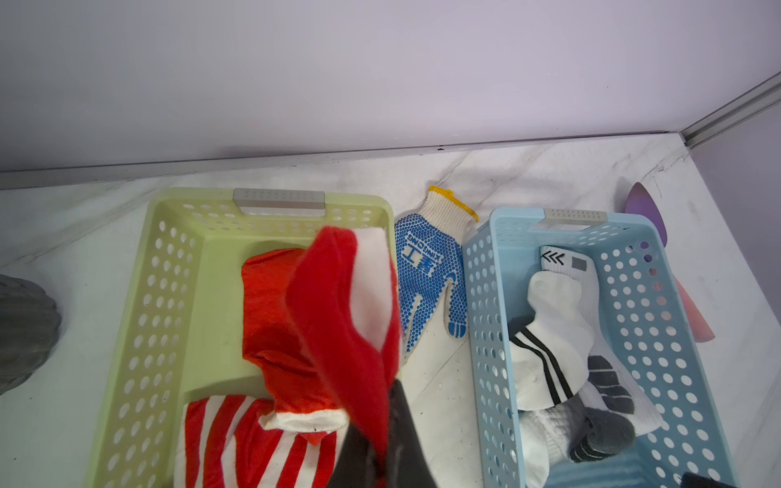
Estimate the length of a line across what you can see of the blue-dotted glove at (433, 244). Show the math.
Real size: about 16.1 cm
Opposite edges: (425, 325), (440, 188)
Size in the image = sqrt((440 - 425)^2 + (325 - 188)^2) = 138 px
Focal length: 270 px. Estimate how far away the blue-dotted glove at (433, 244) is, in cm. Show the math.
Depth = focal length * real size / size in the image = 270 * 16.1 / 138 = 31.5 cm
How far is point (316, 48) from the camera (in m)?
0.251
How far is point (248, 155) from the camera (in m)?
0.362
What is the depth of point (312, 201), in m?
0.252
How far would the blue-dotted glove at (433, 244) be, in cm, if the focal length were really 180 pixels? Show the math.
Depth = focal length * real size / size in the image = 180 * 16.1 / 138 = 21.0 cm
